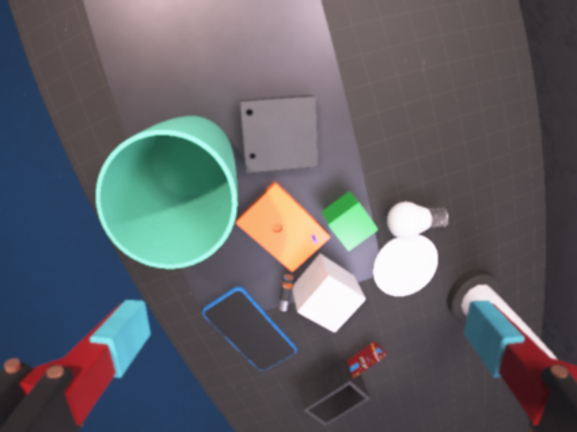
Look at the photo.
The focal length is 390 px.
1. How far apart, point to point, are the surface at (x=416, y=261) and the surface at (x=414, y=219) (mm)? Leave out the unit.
95
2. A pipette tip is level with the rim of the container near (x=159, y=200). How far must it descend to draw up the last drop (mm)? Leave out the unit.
158
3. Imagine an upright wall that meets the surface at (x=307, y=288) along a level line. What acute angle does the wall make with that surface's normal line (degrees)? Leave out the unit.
89
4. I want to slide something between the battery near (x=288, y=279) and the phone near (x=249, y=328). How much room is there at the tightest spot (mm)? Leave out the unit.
21
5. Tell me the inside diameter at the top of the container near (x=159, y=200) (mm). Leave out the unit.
108
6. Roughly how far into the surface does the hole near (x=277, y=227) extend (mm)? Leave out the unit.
5
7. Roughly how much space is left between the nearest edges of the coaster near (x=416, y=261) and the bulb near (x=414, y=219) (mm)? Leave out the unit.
13
